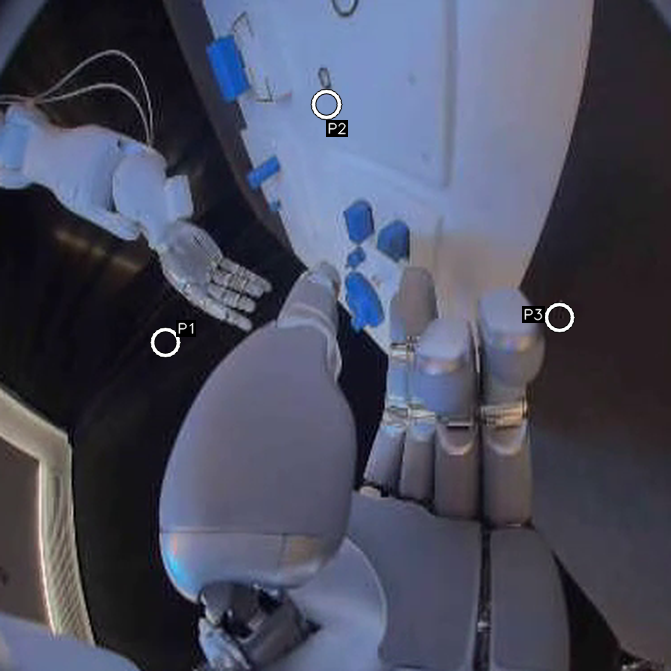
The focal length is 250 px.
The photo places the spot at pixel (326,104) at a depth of 141mm.
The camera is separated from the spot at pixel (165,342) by 804mm.
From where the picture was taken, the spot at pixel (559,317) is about 91mm away.
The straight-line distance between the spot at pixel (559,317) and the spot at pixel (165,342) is 1046mm.
